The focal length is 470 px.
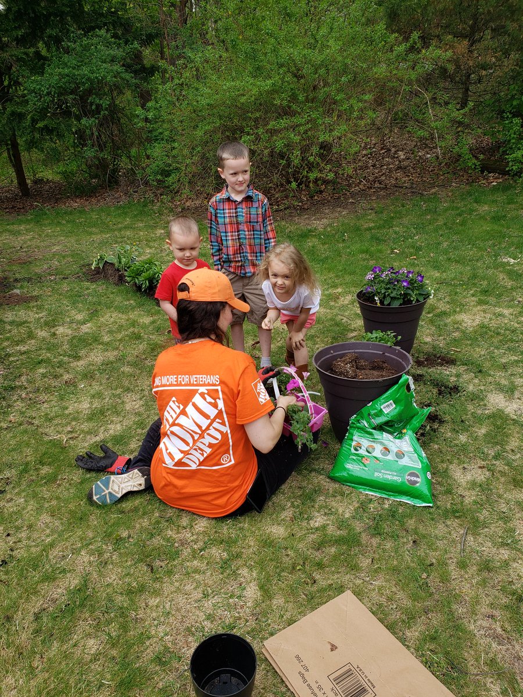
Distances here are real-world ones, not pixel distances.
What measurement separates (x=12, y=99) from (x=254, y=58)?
5906mm

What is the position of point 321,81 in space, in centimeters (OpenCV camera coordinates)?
(99, -440, 770)

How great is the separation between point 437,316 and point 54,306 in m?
4.33

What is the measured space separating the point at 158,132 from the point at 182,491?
916 centimetres

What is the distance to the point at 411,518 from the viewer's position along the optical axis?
2.48 m

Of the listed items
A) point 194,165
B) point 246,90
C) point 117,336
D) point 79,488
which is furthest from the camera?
point 194,165

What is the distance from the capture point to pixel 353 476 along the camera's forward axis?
2.66 metres

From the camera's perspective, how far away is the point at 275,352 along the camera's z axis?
4.35 m

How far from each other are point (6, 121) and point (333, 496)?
434 inches

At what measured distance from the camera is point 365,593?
6.96 ft

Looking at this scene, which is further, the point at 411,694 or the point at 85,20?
the point at 85,20

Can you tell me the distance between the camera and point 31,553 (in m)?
2.43

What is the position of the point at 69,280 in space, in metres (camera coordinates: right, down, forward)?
(-2.66, -0.95, 6.50)

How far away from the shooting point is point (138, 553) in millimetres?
2381

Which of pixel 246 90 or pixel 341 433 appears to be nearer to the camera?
pixel 341 433

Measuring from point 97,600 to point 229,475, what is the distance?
2.68 feet

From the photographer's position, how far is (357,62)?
7.68 meters

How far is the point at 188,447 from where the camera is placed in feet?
7.28

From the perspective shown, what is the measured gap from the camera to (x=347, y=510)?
2.57 metres

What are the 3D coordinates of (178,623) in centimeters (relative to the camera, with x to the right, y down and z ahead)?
(-36, 120, 205)

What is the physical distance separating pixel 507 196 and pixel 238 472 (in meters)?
8.27

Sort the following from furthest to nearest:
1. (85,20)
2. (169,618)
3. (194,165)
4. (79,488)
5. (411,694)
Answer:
(85,20) → (194,165) → (79,488) → (169,618) → (411,694)

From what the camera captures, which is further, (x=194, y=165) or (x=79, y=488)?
(x=194, y=165)
